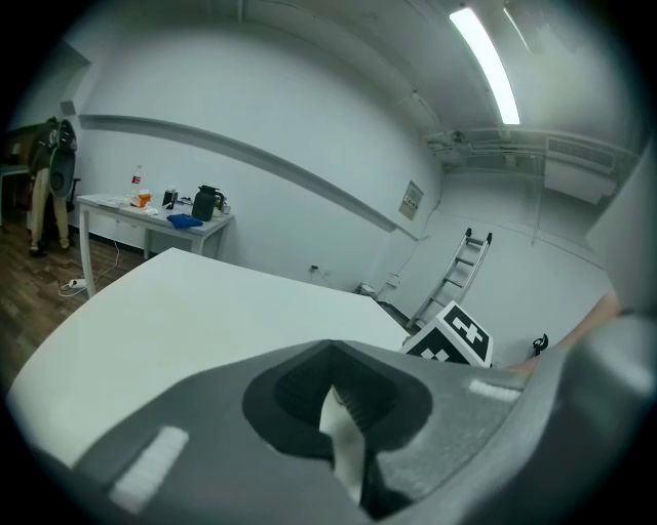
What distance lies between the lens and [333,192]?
176.4cm

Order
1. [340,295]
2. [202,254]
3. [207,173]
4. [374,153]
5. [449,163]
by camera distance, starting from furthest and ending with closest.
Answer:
[449,163], [374,153], [202,254], [207,173], [340,295]

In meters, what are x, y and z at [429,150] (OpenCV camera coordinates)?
(1.638, -1.842, 1.941)

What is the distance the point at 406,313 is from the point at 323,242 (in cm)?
180.8

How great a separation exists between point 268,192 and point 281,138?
0.573m

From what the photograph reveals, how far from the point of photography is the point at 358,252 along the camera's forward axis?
2219 millimetres

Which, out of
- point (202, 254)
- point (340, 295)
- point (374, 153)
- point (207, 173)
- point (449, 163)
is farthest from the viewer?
point (449, 163)

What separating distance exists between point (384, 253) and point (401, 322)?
3.737 feet

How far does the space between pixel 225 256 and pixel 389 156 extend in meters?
2.394

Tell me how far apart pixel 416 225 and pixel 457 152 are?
138.8cm

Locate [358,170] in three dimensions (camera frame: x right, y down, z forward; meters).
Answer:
(0.354, -1.111, 1.693)

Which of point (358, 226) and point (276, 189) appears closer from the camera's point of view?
point (276, 189)

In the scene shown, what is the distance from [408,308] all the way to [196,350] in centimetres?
274.8

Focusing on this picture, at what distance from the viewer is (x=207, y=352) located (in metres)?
0.181

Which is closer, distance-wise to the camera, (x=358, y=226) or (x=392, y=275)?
(x=358, y=226)

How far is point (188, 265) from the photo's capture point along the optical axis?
13.59 inches

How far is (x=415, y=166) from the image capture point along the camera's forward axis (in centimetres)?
194.7

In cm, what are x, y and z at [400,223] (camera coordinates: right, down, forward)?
(109.0, -60.4, 220.5)

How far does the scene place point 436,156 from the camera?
201.6 centimetres

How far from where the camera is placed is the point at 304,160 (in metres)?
1.449

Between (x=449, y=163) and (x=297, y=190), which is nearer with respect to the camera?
(x=297, y=190)

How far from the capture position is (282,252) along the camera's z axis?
180.2 centimetres

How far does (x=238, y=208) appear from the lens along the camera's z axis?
1441 millimetres
